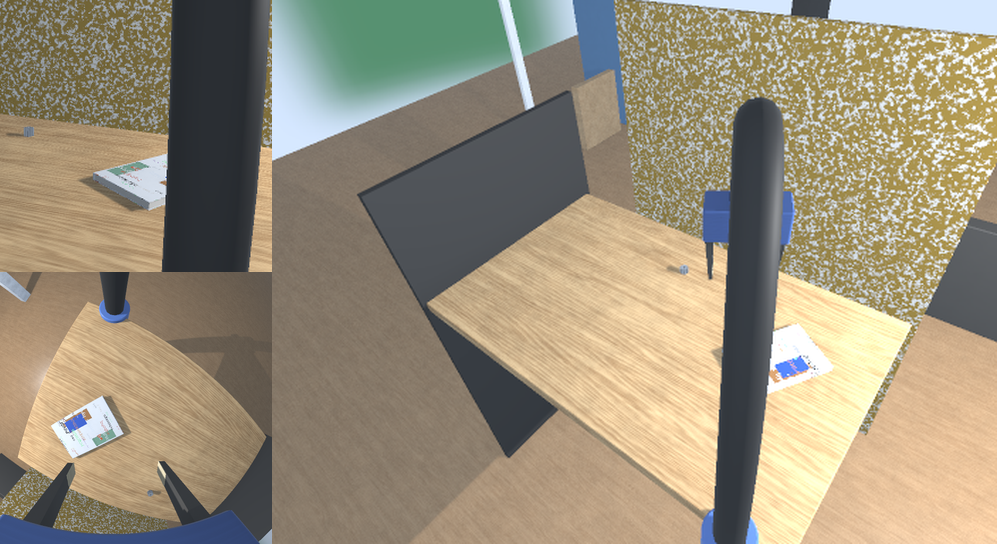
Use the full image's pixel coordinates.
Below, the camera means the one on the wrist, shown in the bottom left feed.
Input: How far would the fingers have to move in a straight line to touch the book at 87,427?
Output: The gap is 28.5 centimeters.
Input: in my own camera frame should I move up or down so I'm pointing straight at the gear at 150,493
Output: Down, in its own frame.
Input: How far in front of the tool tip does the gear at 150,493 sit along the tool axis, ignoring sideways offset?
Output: 28.1 centimeters.
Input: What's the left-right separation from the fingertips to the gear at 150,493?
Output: 13.0 centimeters right or so.
